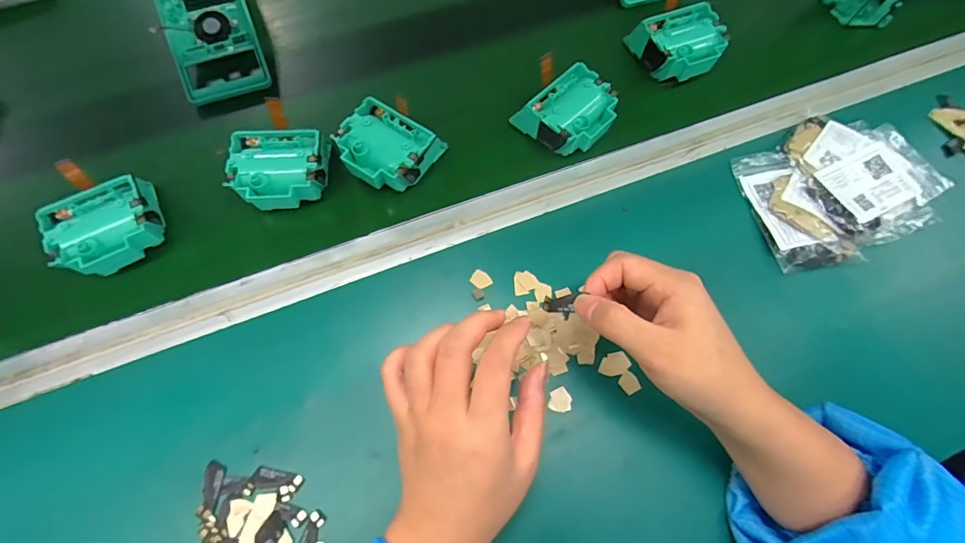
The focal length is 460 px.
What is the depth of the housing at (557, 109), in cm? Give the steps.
Opposite edges: (540, 143), (609, 83)
Real size ≈ 8.6 cm
Apparent size = √((609 − 540)² + (143 − 83)²) = 91 px
Depth = focal length × real size ÷ apparent size = 460 × 8.6 ÷ 91 = 43.5 cm
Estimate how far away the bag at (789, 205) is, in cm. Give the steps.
Opposite edges: (763, 152), (823, 266)
Real size ≈ 11.6 cm
Apparent size = √((823 − 763)² + (266 − 152)²) = 129 px
Depth = focal length × real size ÷ apparent size = 460 × 11.6 ÷ 129 = 41.4 cm
